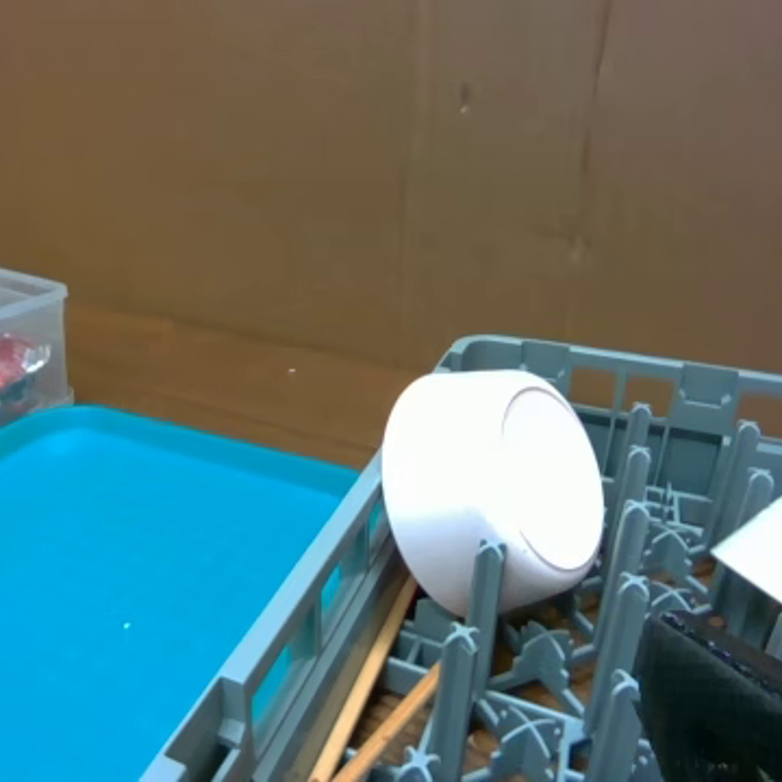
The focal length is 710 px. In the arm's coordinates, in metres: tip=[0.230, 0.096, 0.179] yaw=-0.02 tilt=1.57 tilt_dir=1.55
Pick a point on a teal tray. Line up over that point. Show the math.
Teal tray: at (111, 528)
Where the gripper would land: below the image
Offset right in the image ≈ -0.121 m
Offset up in the image ≈ 0.287 m
Image right, in the arm's axes = (cos(yaw), sin(yaw)) = (cos(-0.02), sin(-0.02)) = (1.000, -0.020)
Image up, in the arm's axes = (-sin(yaw), cos(yaw)) = (0.020, 1.000)
Move = offset right · image right + offset up · image up = -0.121 · (1.000, -0.020) + 0.287 · (0.020, 1.000) = (-0.115, 0.289) m
Goal = tip + move = (0.230, 0.096) + (-0.115, 0.289) = (0.115, 0.385) m
Distance to move = √((-0.115)² + 0.289²) = 0.311 m
Lined up before the move (within 0.02 m)? 0.311 ≥ 0.02, so no
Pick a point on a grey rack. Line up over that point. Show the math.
Grey rack: at (696, 470)
Where the gripper would land: below the image
Offset right in the image ≈ 0.243 m
Offset up in the image ≈ 0.308 m
Image right, in the arm's axes = (cos(yaw), sin(yaw)) = (cos(-0.02), sin(-0.02)) = (1.000, -0.020)
Image up, in the arm's axes = (-sin(yaw), cos(yaw)) = (0.020, 1.000)
Move = offset right · image right + offset up · image up = 0.243 · (1.000, -0.020) + 0.308 · (0.020, 1.000) = (0.249, 0.303) m
Goal = tip + move = (0.230, 0.096) + (0.249, 0.303) = (0.479, 0.399) m
Distance to move = √(0.249² + 0.303²) = 0.392 m
Lined up before the move (within 0.02 m)? 0.392 ≥ 0.02, so no
